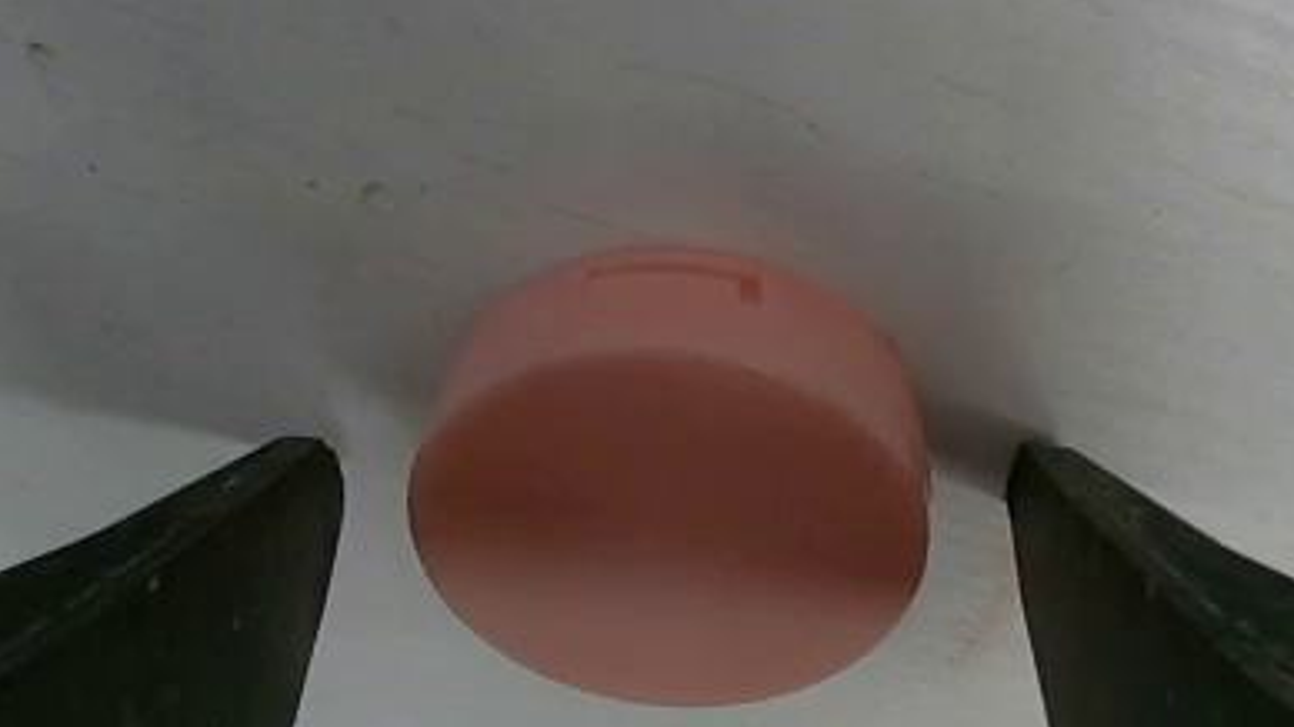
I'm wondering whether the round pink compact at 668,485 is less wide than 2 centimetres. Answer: No
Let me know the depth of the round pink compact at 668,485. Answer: 13.2 centimetres
